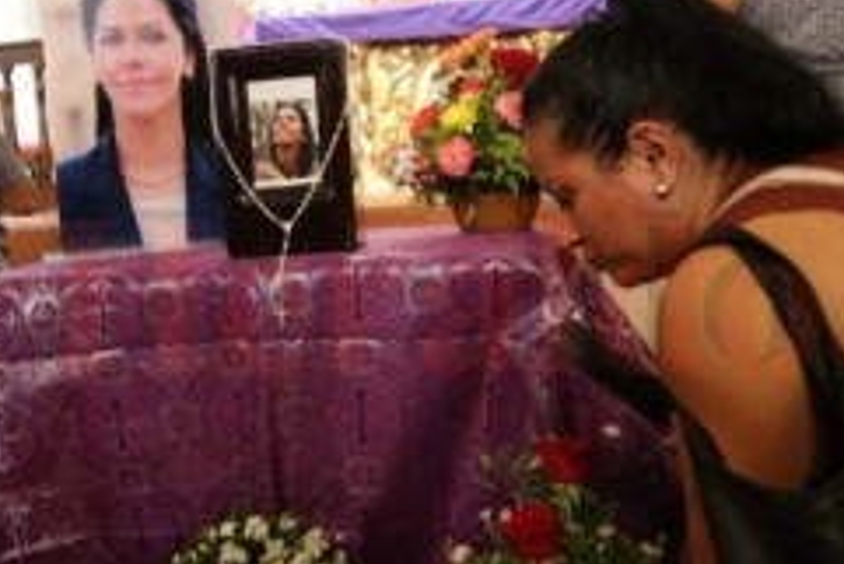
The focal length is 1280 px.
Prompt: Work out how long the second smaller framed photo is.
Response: 0.27 m

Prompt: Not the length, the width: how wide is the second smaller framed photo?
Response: 0.17 m

